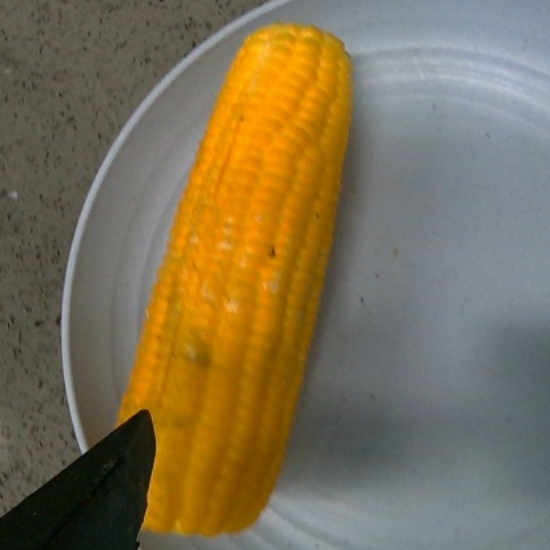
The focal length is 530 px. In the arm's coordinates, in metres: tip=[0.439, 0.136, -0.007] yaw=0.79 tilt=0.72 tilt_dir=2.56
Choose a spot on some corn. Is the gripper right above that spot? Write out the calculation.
Corn: pixel (233, 301)
Going straight down, the gripper lands at: (377, 413)
Gap right in the picture ≈ -0.037 m
Gap up in the picture ≈ 0.030 m
Picture right, in the arm's axes = (cos(yaw), sin(yaw)) = (cos(0.79), sin(0.79)) = (0.704, 0.710)
Picture up, in the arm's axes = (-sin(yaw), cos(yaw)) = (-0.710, 0.704)
Move = gap right · picture right + gap up · picture up = -0.037 · (0.704, 0.710) + 0.030 · (-0.710, 0.704) = (-0.047, -0.005) m
New position = tip + move = (0.439, 0.136) + (-0.047, -0.005) = (0.392, 0.131) m
Distance to move = √((-0.047)² + (-0.005)²) = 0.047 m
Lined up (within 0.02 m)? 0.047 ≥ 0.02, so no
